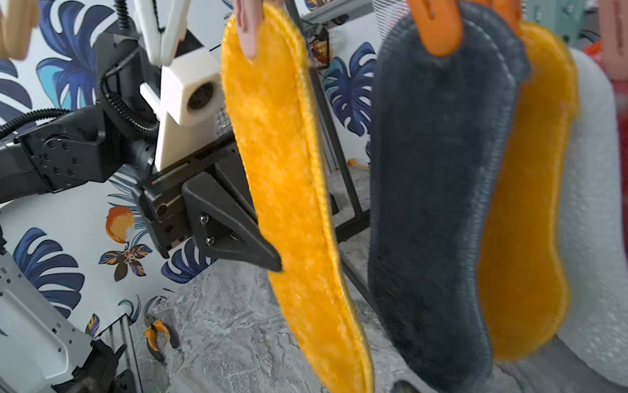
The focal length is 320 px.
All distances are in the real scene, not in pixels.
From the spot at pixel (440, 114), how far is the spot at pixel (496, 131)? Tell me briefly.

About 1.9 centimetres.

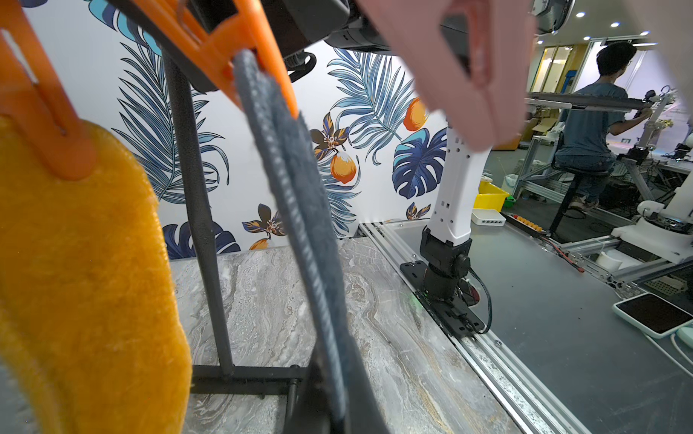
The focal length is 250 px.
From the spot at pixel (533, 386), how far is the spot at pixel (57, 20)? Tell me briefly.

About 95.8 centimetres.

